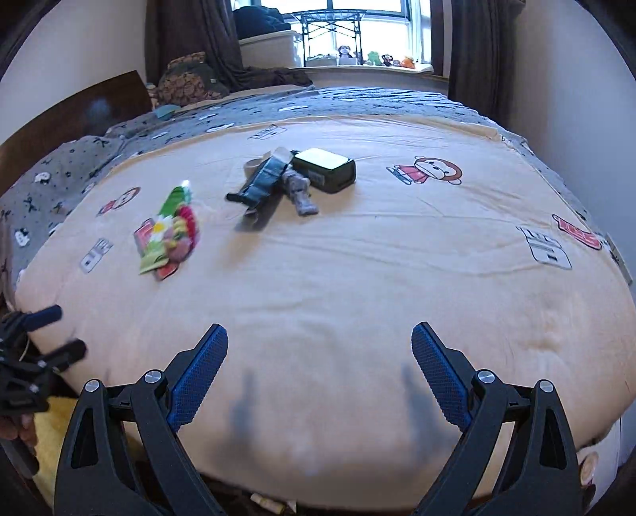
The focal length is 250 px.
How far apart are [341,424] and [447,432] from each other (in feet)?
0.216

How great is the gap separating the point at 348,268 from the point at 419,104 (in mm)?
732

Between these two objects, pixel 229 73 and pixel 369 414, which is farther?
pixel 229 73

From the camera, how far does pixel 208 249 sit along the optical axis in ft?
0.766

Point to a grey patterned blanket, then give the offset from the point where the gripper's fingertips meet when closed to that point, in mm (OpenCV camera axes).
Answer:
(358, 103), offset (123, -512, 493)

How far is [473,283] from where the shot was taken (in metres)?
0.172

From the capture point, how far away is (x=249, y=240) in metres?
0.237

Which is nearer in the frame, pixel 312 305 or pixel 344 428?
pixel 344 428

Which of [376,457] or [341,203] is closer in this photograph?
[376,457]

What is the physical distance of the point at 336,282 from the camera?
0.622 ft

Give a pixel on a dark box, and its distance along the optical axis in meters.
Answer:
(326, 169), 0.270 meters

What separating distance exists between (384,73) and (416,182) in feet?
4.958

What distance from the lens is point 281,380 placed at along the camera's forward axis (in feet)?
0.459

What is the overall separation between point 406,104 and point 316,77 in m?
1.055

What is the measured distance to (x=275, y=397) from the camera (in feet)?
0.436

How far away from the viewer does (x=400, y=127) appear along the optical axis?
45.5 cm

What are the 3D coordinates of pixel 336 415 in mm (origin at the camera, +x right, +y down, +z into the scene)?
(11, 91, 123)

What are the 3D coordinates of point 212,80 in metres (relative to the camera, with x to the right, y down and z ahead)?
(-0.720, -1.246, 1.235)

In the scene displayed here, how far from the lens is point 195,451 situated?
4.28 inches
